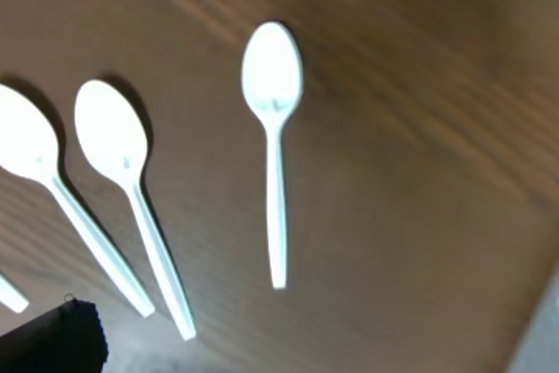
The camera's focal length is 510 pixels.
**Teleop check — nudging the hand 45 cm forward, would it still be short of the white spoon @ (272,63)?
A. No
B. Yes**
A. No

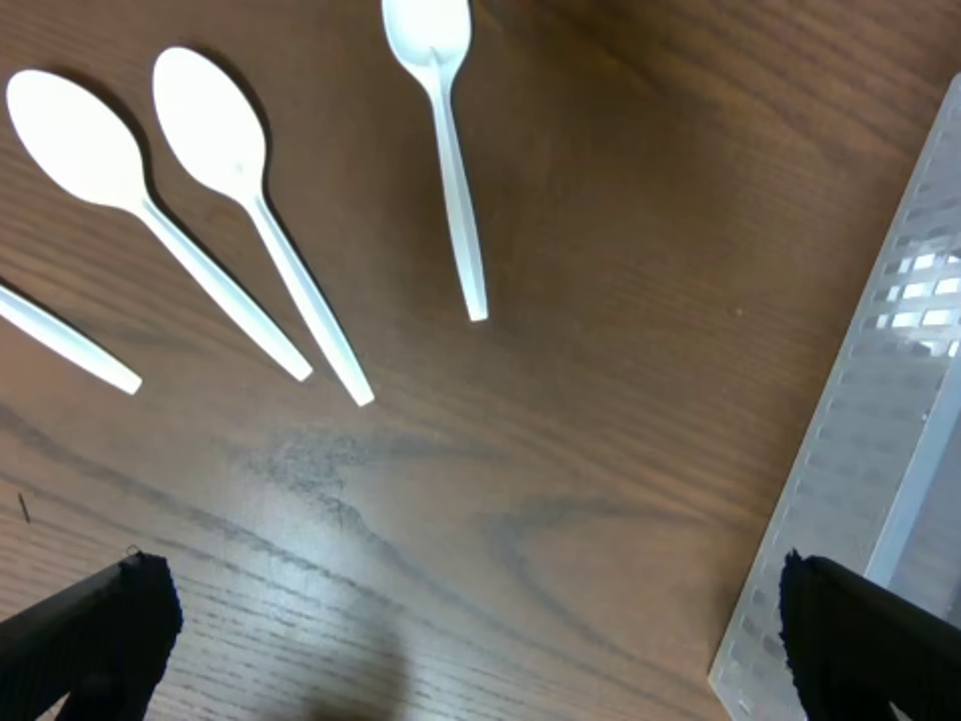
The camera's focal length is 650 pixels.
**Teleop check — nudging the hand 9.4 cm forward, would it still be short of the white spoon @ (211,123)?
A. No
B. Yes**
B. Yes

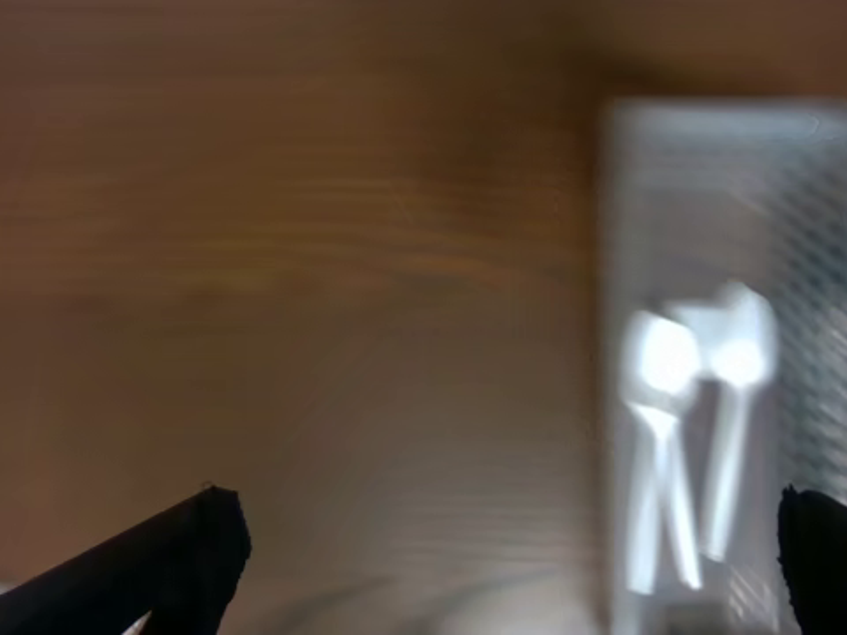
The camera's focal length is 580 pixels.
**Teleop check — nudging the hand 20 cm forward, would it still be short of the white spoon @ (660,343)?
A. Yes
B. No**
A. Yes

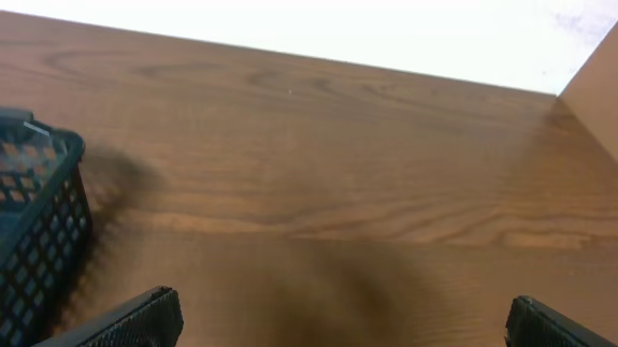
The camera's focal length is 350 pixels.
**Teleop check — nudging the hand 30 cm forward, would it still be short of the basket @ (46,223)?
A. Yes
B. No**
B. No

